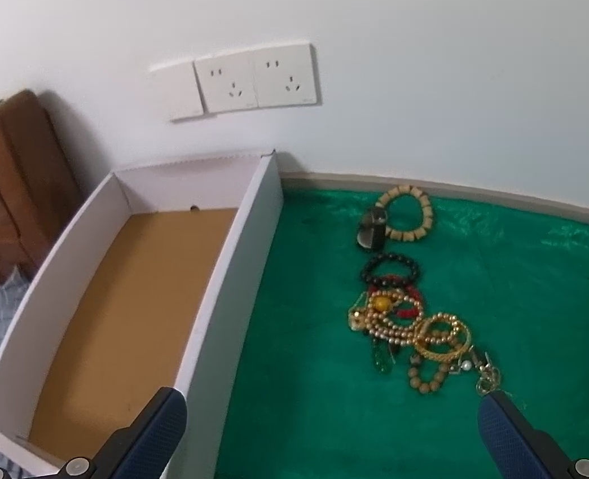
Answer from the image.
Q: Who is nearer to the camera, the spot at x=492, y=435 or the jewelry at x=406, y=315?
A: The spot at x=492, y=435.
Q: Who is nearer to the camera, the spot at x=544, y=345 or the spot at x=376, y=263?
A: The spot at x=544, y=345.
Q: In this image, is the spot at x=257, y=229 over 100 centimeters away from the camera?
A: no
